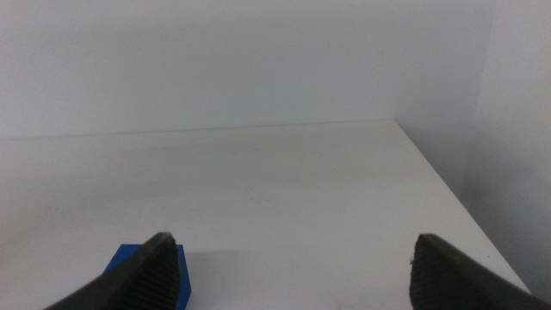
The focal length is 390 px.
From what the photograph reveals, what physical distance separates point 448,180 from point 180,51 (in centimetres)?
53.1

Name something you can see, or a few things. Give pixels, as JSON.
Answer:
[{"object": "blue cube", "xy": [123, 251]}]

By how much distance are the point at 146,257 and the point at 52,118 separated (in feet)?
2.138

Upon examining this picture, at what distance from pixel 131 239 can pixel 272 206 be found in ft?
0.506

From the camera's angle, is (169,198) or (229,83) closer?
(169,198)

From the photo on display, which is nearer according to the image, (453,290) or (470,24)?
(453,290)

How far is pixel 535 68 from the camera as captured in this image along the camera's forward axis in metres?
0.512

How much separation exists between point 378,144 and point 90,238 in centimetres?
40.5

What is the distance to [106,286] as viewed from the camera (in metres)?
0.083

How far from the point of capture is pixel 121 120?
654 millimetres

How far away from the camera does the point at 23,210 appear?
45.6 centimetres

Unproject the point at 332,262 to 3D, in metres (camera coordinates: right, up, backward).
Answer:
(0.053, -0.100, -0.361)

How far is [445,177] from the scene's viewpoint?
725 mm

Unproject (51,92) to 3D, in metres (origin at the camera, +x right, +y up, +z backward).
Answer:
(-0.360, 0.099, -0.627)

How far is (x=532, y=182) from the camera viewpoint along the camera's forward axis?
0.528 m

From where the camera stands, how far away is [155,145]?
2.001 feet

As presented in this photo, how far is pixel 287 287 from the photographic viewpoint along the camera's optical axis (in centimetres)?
33.5

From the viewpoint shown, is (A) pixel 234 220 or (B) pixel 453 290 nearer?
(B) pixel 453 290
